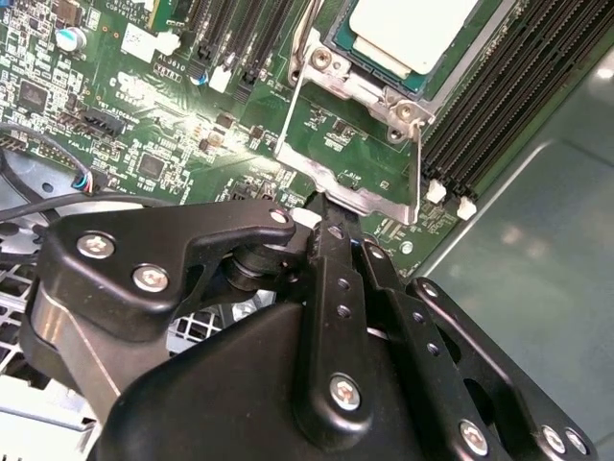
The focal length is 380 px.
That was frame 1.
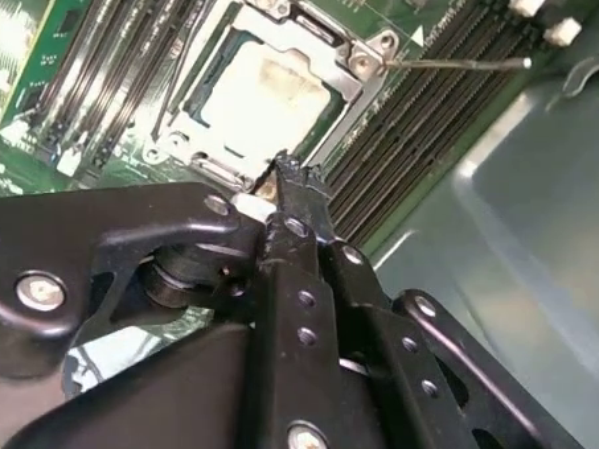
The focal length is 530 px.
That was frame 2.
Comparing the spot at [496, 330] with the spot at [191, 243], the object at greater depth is the spot at [496, 330].
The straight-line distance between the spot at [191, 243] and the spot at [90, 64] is thirteen centimetres.
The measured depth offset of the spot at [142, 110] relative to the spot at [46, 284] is fifteen centimetres.
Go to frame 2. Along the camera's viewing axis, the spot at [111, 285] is nine centimetres out.
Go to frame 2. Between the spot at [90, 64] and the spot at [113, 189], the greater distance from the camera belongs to the spot at [90, 64].
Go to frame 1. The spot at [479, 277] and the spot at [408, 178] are six centimetres apart.
